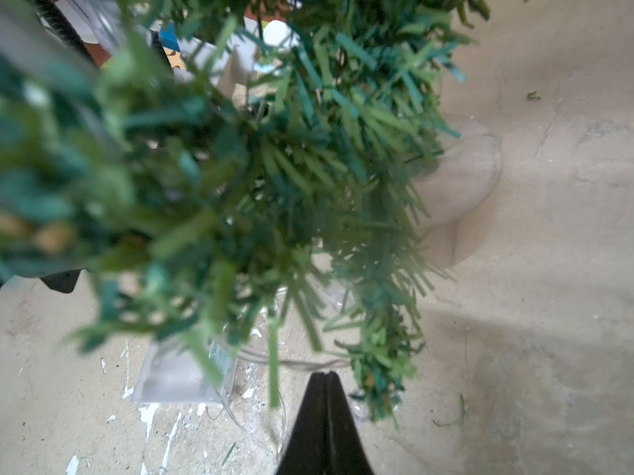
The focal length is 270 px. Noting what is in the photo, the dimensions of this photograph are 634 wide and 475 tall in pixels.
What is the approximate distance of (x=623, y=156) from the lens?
17.2 centimetres

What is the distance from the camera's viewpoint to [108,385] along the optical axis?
0.242m

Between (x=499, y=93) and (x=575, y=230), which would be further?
(x=499, y=93)

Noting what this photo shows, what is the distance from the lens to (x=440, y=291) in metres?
0.174

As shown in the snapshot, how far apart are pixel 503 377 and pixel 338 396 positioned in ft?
0.371

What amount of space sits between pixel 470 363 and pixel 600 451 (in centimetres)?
5.5

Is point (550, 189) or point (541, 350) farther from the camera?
point (550, 189)

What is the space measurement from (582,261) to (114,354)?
0.375 metres

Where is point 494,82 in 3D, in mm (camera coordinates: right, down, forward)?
(170, -139, 251)

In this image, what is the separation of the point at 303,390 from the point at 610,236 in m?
0.205

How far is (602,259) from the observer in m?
0.149

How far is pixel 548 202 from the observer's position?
176 mm

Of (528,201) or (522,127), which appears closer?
(528,201)

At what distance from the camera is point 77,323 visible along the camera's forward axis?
306 millimetres

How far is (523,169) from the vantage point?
0.195 meters

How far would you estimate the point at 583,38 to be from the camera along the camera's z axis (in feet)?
0.777

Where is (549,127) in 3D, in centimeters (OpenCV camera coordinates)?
(18.1, -8.0, 20.4)
